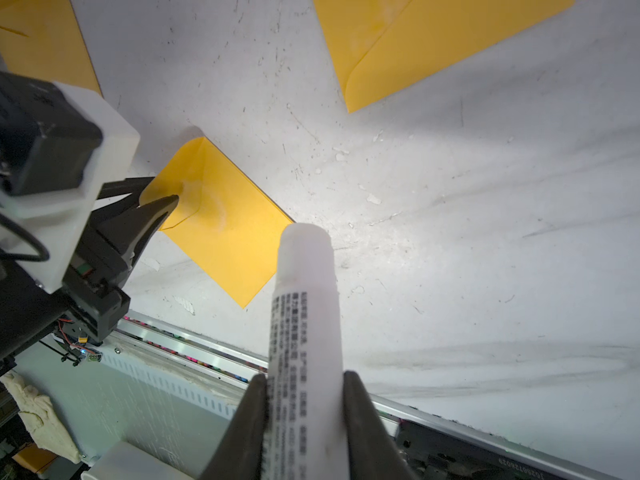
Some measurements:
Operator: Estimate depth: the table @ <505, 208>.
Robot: around 17cm
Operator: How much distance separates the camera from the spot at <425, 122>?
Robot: around 17cm
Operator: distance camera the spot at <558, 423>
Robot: around 23cm
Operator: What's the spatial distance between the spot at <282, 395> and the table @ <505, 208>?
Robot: around 17cm
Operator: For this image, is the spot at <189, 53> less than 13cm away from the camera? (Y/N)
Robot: N
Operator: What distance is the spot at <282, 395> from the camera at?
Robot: around 8cm
